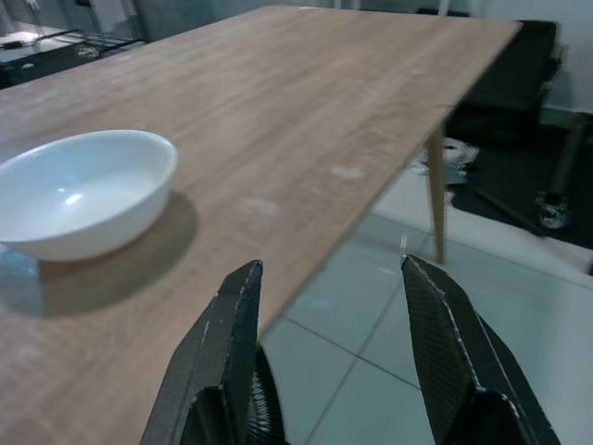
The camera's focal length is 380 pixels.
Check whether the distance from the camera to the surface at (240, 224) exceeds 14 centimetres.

yes

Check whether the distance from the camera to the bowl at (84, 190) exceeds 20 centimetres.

yes

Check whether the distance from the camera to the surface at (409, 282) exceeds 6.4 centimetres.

yes

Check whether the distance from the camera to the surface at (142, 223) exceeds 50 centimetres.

no

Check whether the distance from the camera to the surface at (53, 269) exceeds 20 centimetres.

yes

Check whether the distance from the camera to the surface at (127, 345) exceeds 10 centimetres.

yes

